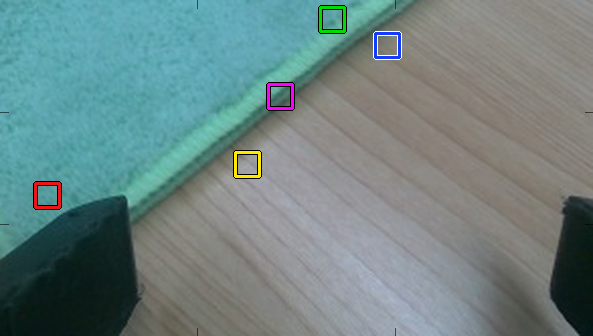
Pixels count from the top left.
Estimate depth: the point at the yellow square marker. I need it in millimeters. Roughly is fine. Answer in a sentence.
The camera sees the point at the yellow square marker at a depth of 123 millimeters.
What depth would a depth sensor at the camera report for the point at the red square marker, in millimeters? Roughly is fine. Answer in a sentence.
The z-distance from the camera to the point at the red square marker is 113 millimeters.
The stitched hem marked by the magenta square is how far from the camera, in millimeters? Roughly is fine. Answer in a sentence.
The stitched hem marked by the magenta square is at a depth of 130 millimeters.
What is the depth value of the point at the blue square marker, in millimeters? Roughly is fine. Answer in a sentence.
The depth at the point at the blue square marker is 143 millimeters.
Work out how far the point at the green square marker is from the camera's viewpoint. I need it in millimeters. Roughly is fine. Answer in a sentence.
The z-distance from the camera to the point at the green square marker is 137 millimeters.
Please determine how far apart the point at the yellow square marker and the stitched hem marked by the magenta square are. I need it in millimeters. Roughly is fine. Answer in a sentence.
Taking depth into account, the point at the yellow square marker and the stitched hem marked by the magenta square are 23 millimeters apart.
